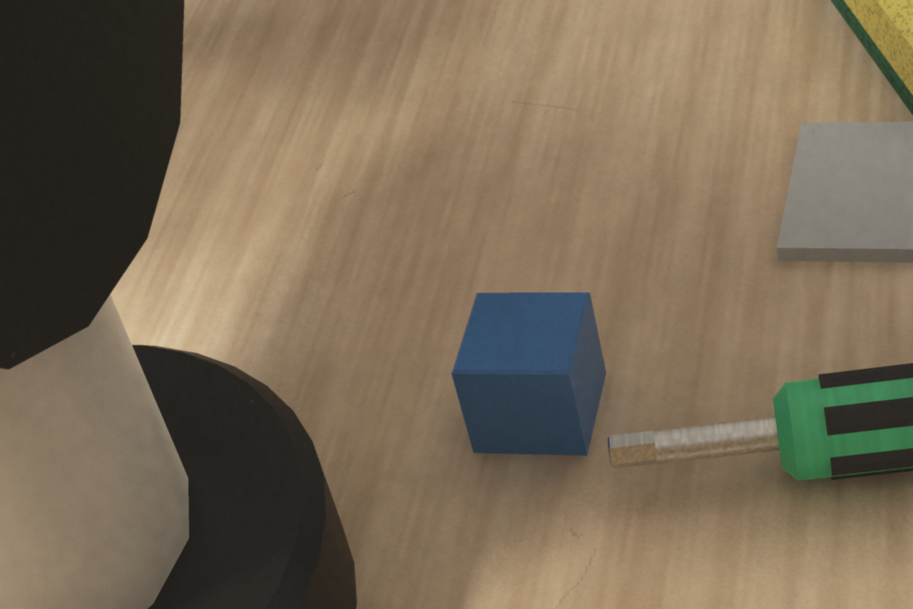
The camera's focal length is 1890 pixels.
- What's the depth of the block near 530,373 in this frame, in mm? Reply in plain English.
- Seen from the camera, the block near 530,373 lies at a depth of 407 mm.
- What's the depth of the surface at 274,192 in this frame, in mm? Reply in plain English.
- Seen from the camera, the surface at 274,192 lies at a depth of 521 mm.
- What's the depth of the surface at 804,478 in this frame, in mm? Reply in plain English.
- Seen from the camera, the surface at 804,478 lies at a depth of 396 mm.
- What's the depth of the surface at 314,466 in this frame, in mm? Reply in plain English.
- Seen from the camera, the surface at 314,466 lies at a depth of 390 mm.
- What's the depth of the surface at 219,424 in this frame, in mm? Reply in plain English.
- Seen from the camera, the surface at 219,424 lies at a depth of 401 mm.
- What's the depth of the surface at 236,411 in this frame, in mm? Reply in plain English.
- Seen from the camera, the surface at 236,411 lies at a depth of 403 mm.
